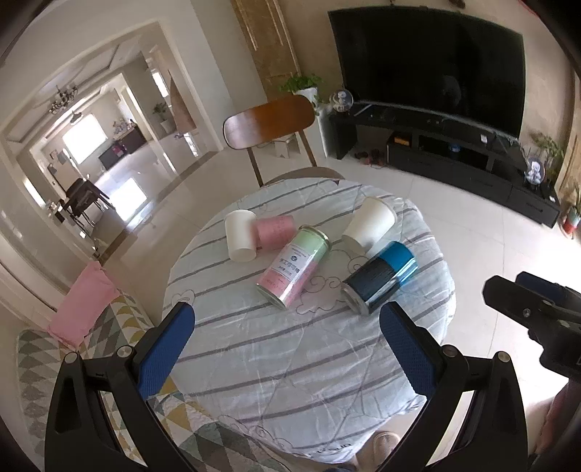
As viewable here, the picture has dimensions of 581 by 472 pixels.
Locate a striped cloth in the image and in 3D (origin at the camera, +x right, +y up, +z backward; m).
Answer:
(290,362), at (0.008, -0.182, -0.293)

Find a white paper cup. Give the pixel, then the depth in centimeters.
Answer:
(240, 235), 41.6 centimeters

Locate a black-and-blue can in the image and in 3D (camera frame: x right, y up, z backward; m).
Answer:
(379, 281), at (0.128, -0.058, -0.282)

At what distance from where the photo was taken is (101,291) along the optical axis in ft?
3.022

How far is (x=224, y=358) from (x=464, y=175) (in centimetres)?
172.3

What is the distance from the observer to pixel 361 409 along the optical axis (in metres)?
0.221

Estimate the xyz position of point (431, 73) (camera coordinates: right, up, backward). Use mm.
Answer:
(998, 1126, -952)

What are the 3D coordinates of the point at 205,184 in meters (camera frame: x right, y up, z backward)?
(-0.850, 0.578, -2.230)

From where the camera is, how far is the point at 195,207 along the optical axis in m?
2.001

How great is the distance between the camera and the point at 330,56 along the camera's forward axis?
1405 millimetres

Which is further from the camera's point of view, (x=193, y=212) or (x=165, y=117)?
(x=165, y=117)

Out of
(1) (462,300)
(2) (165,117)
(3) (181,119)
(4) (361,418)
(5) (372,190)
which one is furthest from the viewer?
(2) (165,117)

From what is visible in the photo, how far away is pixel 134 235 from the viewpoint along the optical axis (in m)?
2.066

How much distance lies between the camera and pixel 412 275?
1.063 ft

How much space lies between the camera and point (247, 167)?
2.201m

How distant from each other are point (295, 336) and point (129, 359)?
0.952 feet

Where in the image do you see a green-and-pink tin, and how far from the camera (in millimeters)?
(294,265), 336 millimeters

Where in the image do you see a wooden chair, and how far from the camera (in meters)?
[271, 121], 0.951 meters

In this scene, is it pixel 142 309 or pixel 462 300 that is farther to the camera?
pixel 142 309

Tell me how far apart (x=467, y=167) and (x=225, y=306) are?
1.655m

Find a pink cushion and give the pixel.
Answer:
(81, 308)

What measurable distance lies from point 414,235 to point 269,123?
85.5 cm

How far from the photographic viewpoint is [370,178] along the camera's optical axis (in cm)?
157.3
